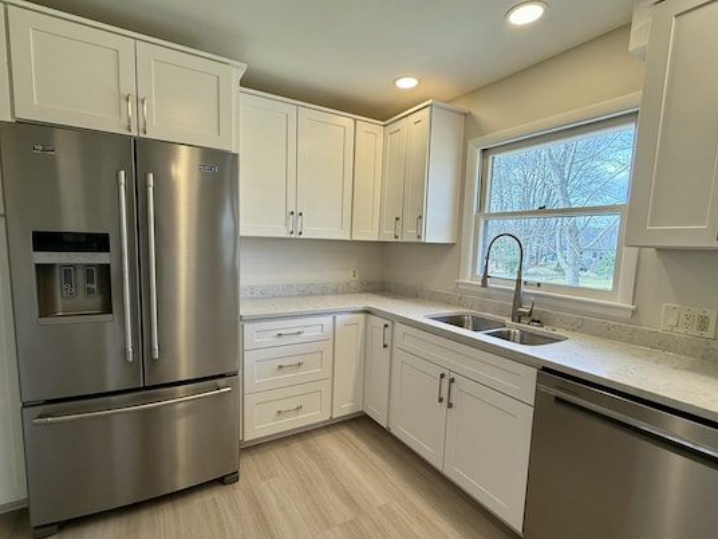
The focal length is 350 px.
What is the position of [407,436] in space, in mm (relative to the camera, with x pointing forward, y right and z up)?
(2250, 305, -1080)

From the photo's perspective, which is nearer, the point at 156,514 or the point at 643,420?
the point at 643,420

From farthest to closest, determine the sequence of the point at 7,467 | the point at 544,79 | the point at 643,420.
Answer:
the point at 544,79 → the point at 7,467 → the point at 643,420

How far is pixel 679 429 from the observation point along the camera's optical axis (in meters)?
1.14

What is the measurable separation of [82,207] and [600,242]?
2.59 m

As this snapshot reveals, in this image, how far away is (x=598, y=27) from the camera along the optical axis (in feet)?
6.17

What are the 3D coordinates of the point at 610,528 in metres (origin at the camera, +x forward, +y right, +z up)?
(1.29, 0.90, -0.93)

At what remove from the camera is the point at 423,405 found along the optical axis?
212 cm

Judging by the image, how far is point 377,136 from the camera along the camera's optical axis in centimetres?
295

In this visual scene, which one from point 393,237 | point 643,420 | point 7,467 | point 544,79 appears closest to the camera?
point 643,420

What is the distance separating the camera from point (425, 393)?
83.4 inches

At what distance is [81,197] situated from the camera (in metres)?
1.46

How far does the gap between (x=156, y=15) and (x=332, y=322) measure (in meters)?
2.02

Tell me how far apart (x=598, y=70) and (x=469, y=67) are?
692mm

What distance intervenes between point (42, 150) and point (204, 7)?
1.02 meters

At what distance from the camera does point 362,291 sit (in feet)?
11.0

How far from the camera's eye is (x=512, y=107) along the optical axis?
2374mm

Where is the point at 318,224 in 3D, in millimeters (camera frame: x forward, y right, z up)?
(2712, -331, 345)

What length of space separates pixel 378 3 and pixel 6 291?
219cm

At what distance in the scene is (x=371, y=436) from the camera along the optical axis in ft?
8.34

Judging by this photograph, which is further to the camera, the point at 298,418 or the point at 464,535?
the point at 298,418

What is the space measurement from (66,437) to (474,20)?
9.12 ft

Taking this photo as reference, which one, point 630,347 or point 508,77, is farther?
point 508,77
